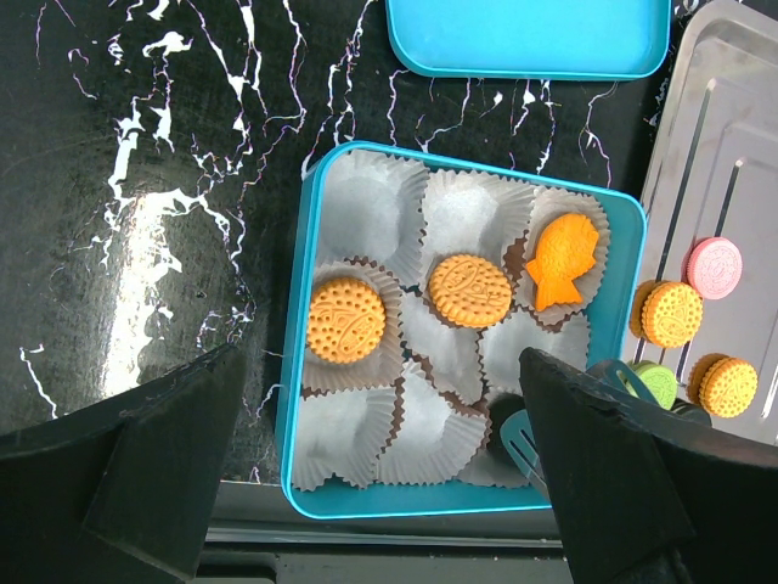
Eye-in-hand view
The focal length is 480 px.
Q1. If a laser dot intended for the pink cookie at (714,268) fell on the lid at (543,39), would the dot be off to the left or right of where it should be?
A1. left

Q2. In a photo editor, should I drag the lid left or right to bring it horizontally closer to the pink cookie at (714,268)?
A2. right

